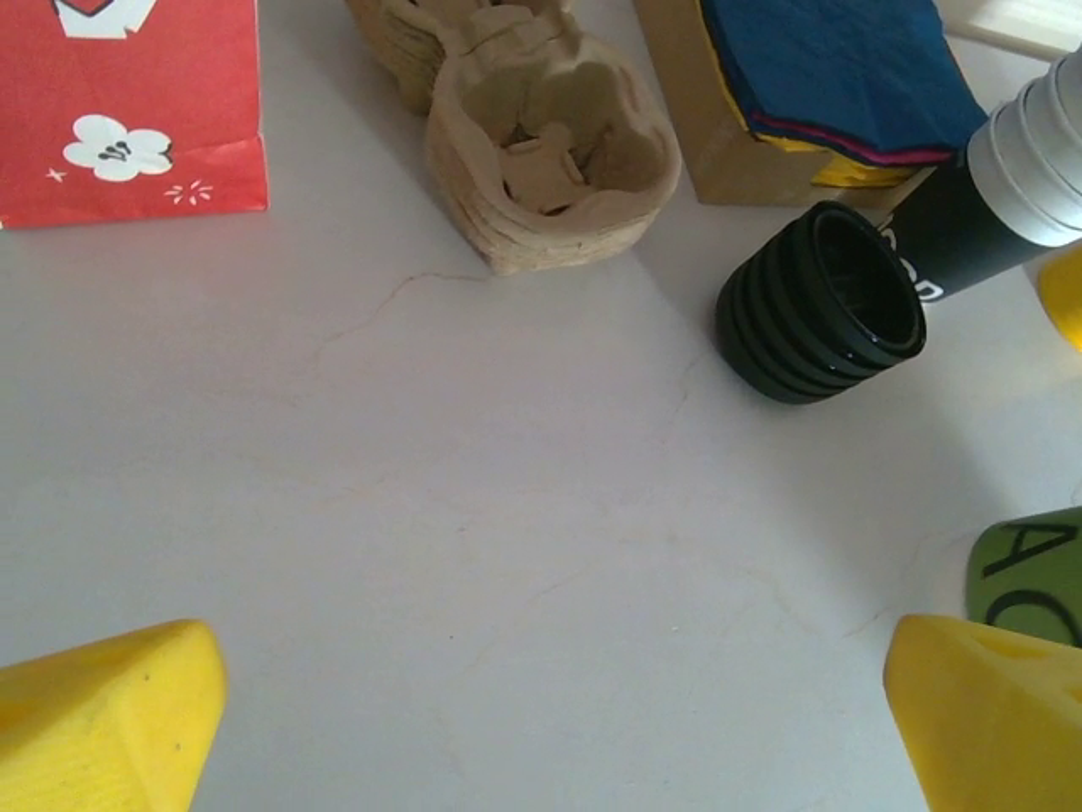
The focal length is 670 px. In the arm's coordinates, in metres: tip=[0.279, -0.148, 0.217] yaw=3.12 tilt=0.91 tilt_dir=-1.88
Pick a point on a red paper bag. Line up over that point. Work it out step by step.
Red paper bag: pixel (129, 97)
Spot straight below the gripper: (384, 678)
Offset right in the image ≈ -0.116 m
Offset up in the image ≈ 0.189 m
Image right, in the arm's axes = (cos(yaw), sin(yaw)) = (cos(3.12), sin(3.12)) = (-1.000, 0.022)
Image up, in the arm's axes = (-sin(yaw), cos(yaw)) = (-0.022, -1.000)
Move = offset right * image right + offset up * image up = -0.116 * (-1.000, 0.022) + 0.189 * (-0.022, -1.000) = (0.112, -0.192) m
Goal = tip + move = (0.279, -0.148) + (0.112, -0.192) = (0.391, -0.340) m
Distance to move = sqrt(0.112^2 + (-0.192)^2) = 0.222 m
Lined up already (within 0.02 m)? 0.222 >= 0.02, so no
